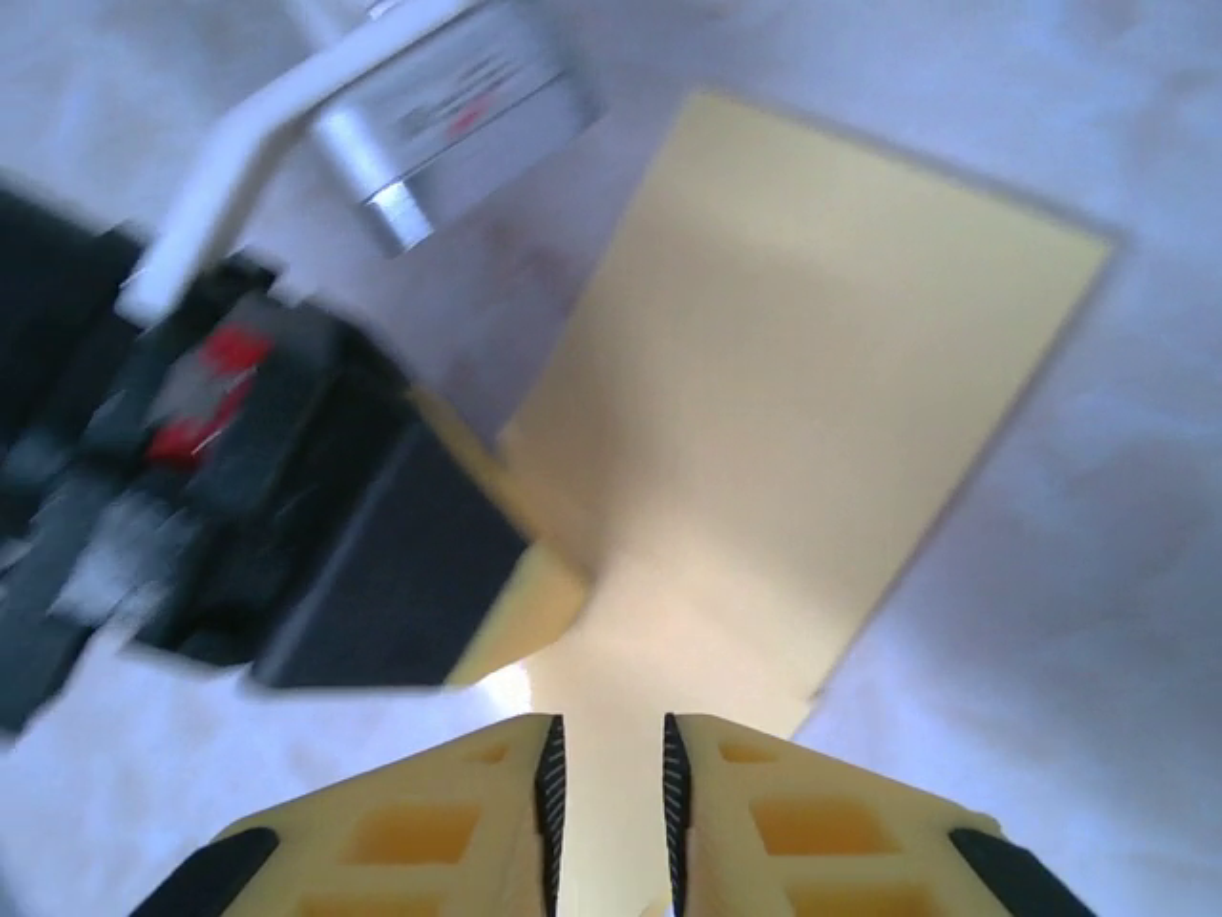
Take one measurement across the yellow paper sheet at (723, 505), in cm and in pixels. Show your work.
Actual span ≈ 9.5 cm
Edges: (539, 385), (874, 605)
Apparent span = √((874 − 539)² + (605 − 385)²) = 401 px
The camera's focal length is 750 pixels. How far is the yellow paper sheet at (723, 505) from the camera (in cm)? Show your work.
Depth = focal length × actual span ÷ apparent span = 750 × 9.5 ÷ 401 = 17.8 cm
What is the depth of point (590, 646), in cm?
18.0
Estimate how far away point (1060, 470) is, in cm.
14.3
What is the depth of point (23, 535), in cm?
10.9
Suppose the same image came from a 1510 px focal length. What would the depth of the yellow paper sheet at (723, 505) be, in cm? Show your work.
Depth = focal length × actual span ÷ apparent span = 1510 × 9.5 ÷ 401 = 35.8 cm
